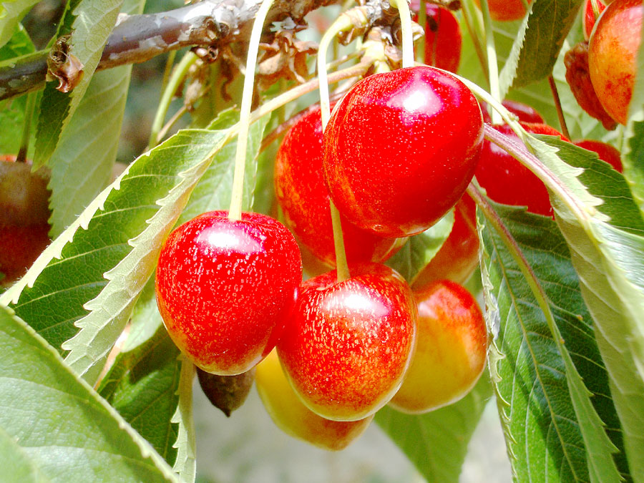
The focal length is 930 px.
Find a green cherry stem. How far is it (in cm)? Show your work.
Pixel: (326, 116)
Opposite edges: (330, 26), (339, 281)
Size in the image = √((339 - 330)² + (281 - 26)²) = 255 px
Real size ≈ 3.6 cm
Depth = focal length · real size / size in the image = 930 · 3.6 / 255 = 13.1 cm
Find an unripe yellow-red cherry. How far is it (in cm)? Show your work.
Pixel: (444, 350)
Opposite edges: (426, 411), (461, 287)
Size in the image = √((461 - 426)² + (411 - 287)²) = 129 px
Real size ≈ 2.0 cm
Depth = focal length · real size / size in the image = 930 · 2.0 / 129 = 14.4 cm
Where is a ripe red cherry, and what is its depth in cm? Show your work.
Pixel: (401, 149)
Opposite edges: (354, 223), (450, 74)
Size in the image = √((450 - 354)² + (223 - 74)²) = 177 px
Real size ≈ 2.2 cm
Depth = focal length · real size / size in the image = 930 · 2.2 / 177 = 11.6 cm
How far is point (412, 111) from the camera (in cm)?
11.3
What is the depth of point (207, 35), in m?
0.146
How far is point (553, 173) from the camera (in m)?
0.122
